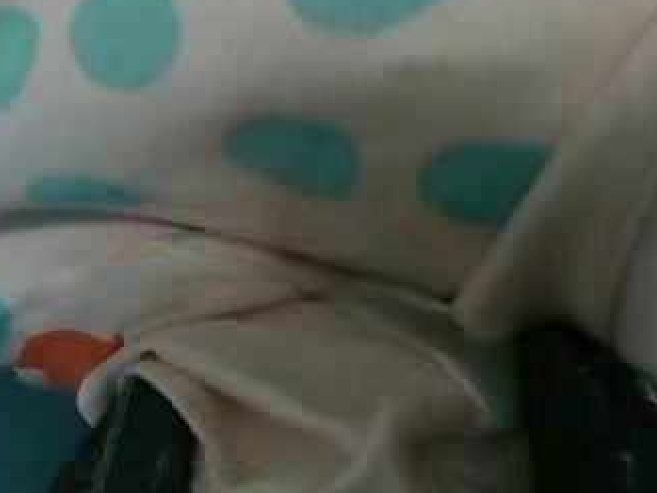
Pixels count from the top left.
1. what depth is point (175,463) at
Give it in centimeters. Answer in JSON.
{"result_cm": 7.7}
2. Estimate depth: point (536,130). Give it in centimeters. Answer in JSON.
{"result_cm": 7.9}
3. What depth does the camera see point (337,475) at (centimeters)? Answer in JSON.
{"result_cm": 7.7}
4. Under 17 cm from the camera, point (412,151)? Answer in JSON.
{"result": true}
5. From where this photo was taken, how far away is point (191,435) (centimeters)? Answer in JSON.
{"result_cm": 8.0}
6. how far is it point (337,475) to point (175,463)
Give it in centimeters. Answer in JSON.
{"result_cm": 1.5}
